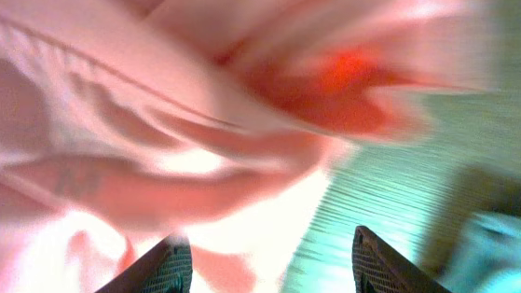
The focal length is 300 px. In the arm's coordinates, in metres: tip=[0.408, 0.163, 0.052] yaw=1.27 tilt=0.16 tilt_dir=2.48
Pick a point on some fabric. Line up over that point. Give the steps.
Fabric: at (510, 265)
Where the gripper would land: (265, 168)
Gap right in the image ≈ 0.133 m
Gap up in the image ≈ -0.054 m
Image right, in the arm's axes = (cos(yaw), sin(yaw)) = (cos(1.27), sin(1.27)) = (0.296, 0.955)
Image up, in the arm's axes = (-sin(yaw), cos(yaw)) = (-0.955, 0.296)
Move = gap right × image right + gap up × image up = 0.133 × (0.296, 0.955) + (-0.054) × (-0.955, 0.296) = (0.091, 0.111) m
New position = tip + move = (0.408, 0.163) + (0.091, 0.111) = (0.499, 0.274) m
Distance to move = √(0.091² + 0.111²) = 0.144 m
Lined up to begin with (within 0.02 m)? 0.144 ≥ 0.02, so no
